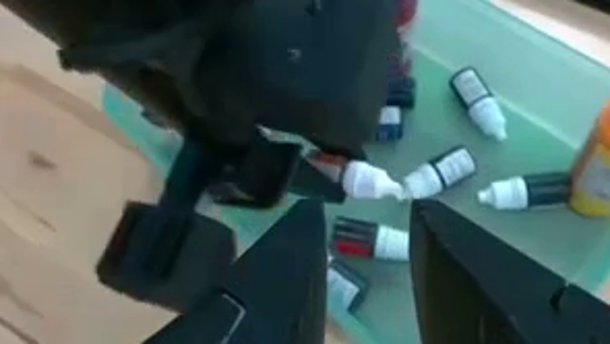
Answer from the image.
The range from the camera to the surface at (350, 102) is 0.21 meters.
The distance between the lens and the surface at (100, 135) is 0.42 meters.
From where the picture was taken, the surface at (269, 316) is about 0.07 meters away.
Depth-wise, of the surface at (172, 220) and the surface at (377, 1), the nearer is the surface at (377, 1).
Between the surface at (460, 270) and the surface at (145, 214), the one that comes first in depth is the surface at (460, 270).
